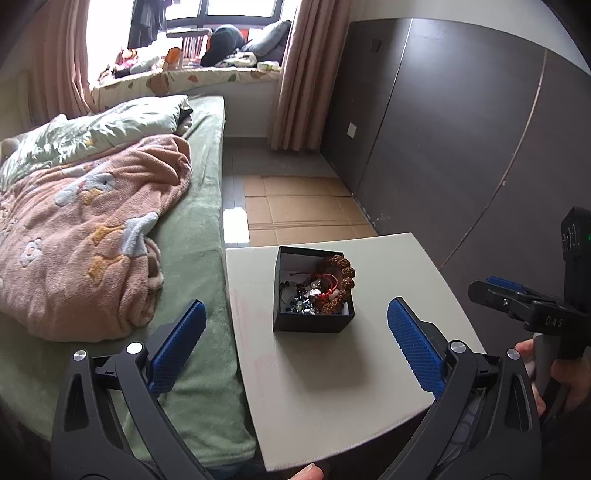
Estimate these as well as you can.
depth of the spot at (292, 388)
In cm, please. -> 25.2cm
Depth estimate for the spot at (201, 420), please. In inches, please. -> 7.8in
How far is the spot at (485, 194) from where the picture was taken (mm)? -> 576mm
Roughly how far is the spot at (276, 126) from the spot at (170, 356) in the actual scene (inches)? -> 67.5in
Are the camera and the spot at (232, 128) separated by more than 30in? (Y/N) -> Y
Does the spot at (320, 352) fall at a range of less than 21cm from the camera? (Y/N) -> N
